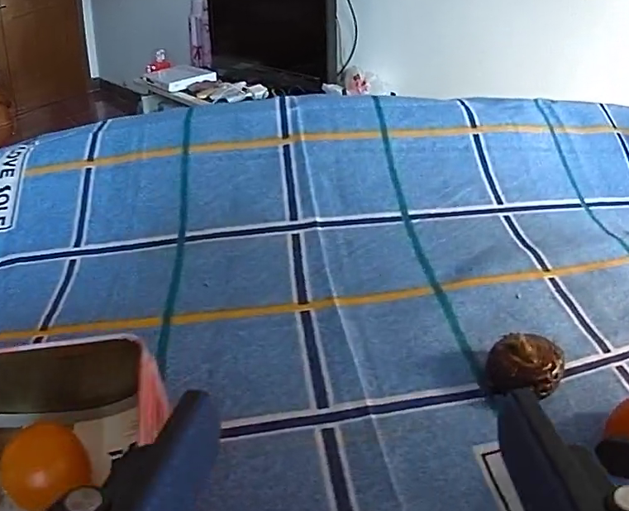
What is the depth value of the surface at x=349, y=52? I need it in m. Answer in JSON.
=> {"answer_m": 1.7}
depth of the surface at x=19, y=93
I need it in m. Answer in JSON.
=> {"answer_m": 3.5}
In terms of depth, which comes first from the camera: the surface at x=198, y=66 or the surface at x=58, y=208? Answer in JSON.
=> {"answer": "surface at x=58, y=208"}
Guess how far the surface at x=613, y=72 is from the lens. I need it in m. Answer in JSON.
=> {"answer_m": 1.0}
